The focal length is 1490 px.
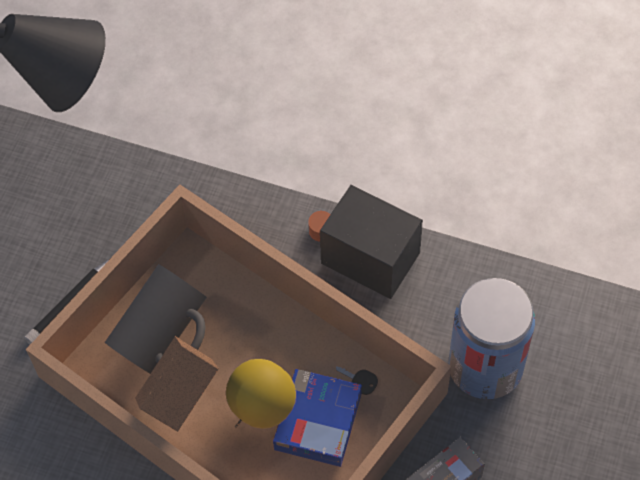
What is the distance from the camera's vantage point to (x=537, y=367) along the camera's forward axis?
1.676 m

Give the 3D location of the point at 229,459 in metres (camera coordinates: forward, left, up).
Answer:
(1.628, 0.099, -0.240)

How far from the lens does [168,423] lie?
60.93 inches

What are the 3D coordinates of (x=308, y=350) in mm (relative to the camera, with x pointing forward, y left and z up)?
(1689, 13, -125)

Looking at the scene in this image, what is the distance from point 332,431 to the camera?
5.288ft

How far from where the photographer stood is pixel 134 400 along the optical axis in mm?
1663

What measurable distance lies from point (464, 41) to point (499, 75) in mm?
97

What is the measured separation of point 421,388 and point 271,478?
0.192m

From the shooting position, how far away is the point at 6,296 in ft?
5.685

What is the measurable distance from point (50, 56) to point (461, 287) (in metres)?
0.536

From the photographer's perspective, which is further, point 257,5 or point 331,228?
point 257,5

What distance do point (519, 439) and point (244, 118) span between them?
3.836 feet

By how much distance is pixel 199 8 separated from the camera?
2.781 metres

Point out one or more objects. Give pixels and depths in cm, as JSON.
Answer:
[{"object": "box", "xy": [176, 384], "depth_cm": 154.5}]

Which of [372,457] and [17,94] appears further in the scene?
[17,94]

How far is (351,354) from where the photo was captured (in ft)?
5.529

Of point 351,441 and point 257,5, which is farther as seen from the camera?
point 257,5

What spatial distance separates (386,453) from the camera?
1566mm
